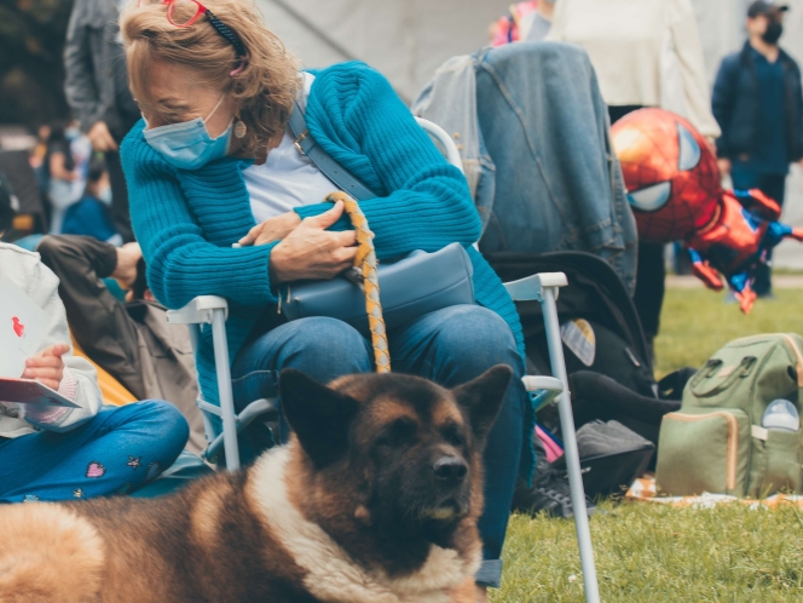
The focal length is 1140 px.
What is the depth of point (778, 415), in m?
4.730
